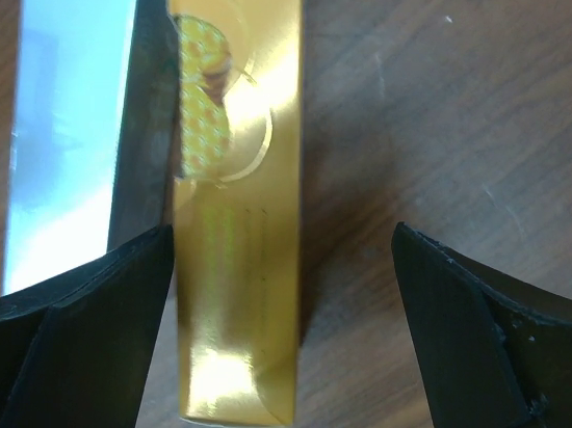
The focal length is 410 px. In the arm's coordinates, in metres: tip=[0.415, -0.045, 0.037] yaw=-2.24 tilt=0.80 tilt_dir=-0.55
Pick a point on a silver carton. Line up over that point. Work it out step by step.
Silver carton: pixel (71, 106)
Where the gripper would land: (282, 234)
Offset right in the picture ~ -0.065 m
Offset up in the picture ~ 0.044 m
Picture right, in the arm's axes = (cos(yaw), sin(yaw)) = (cos(-2.24), sin(-2.24)) = (-0.620, -0.784)
Picture up, in the arm's axes = (-sin(yaw), cos(yaw)) = (0.784, -0.620)
Move = offset right * picture right + offset up * picture up = -0.065 * (-0.620, -0.784) + 0.044 * (0.784, -0.620) = (0.075, 0.024) m
Target = tip + move = (0.415, -0.045) + (0.075, 0.024) = (0.490, -0.021) m
Length of the move = sqrt(0.075**2 + 0.024**2) = 0.079 m
Lined up to begin with (within 0.02 m)? 0.079 >= 0.02, so no
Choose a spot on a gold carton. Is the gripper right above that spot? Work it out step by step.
Gold carton: pixel (238, 190)
Where the gripper would land: (282, 234)
Offset right in the picture ~ -0.010 m
Offset up in the picture ~ 0.018 m
Picture right, in the arm's axes = (cos(yaw), sin(yaw)) = (cos(-2.24), sin(-2.24)) = (-0.620, -0.784)
Picture up, in the arm's axes = (-sin(yaw), cos(yaw)) = (0.784, -0.620)
Move = offset right * picture right + offset up * picture up = -0.010 * (-0.620, -0.784) + 0.018 * (0.784, -0.620) = (0.020, -0.003) m
Target = tip + move = (0.415, -0.045) + (0.020, -0.003) = (0.435, -0.048) m
Length of the move = sqrt(0.020**2 + (-0.003)**2) = 0.02022 m
Lined up (within 0.02 m)? 0.02022 >= 0.02, so no
